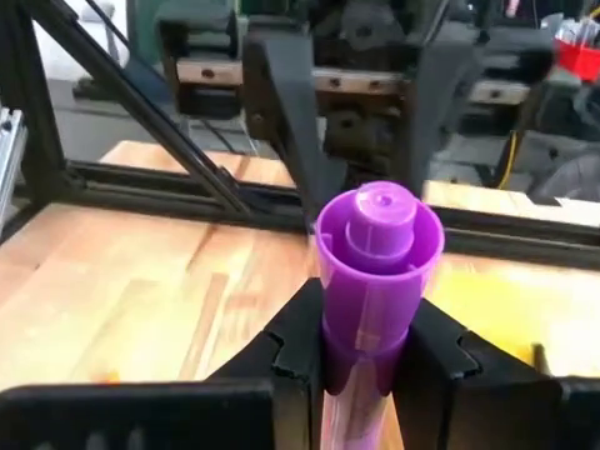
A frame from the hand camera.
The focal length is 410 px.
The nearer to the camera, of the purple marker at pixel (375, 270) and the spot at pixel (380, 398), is the purple marker at pixel (375, 270).
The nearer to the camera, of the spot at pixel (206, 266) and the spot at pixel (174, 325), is the spot at pixel (174, 325).
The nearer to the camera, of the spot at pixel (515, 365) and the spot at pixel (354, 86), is the spot at pixel (515, 365).
